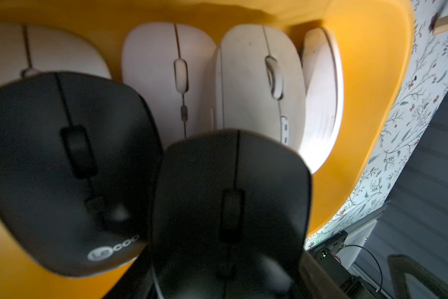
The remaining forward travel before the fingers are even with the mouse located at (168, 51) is 3.3 centimeters.
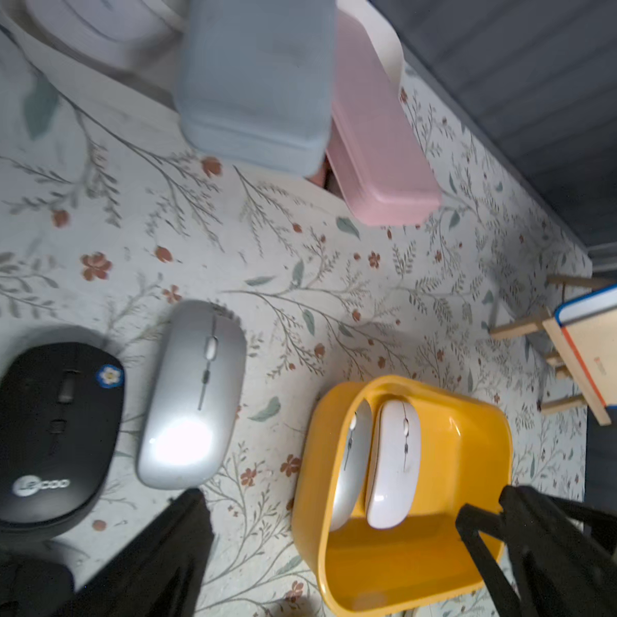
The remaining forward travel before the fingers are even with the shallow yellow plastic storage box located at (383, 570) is 10.8 centimeters.
